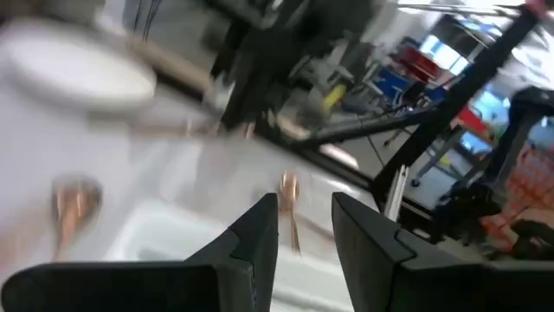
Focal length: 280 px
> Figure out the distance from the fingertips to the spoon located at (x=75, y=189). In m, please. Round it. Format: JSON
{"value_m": 0.29}
